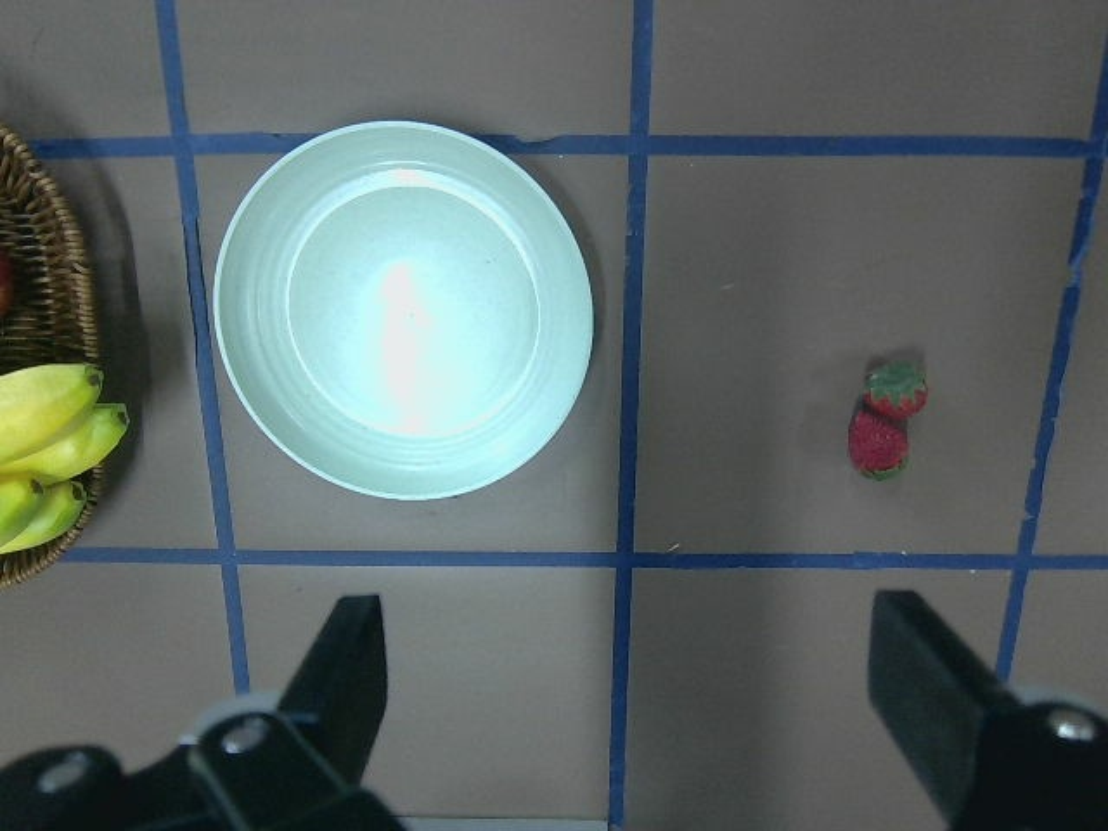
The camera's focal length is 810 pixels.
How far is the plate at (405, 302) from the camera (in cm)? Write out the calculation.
Physical size ≈ 19.6 cm
Edges: (213, 310), (591, 310)
Apparent size = 591 − 213 = 378 px
Depth = focal length × physical size / apparent size = 810 × 19.6 / 378 = 42.0 cm
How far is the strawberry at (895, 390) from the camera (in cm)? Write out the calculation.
Physical size ≈ 3.1 cm
Edges: (895, 362), (895, 419)
Apparent size = 419 − 362 = 57 px
Depth = focal length × physical size / apparent size = 810 × 3.1 / 57 = 44.1 cm
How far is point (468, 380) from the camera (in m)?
0.450
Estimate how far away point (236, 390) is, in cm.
42.9
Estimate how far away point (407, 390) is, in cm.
45.2
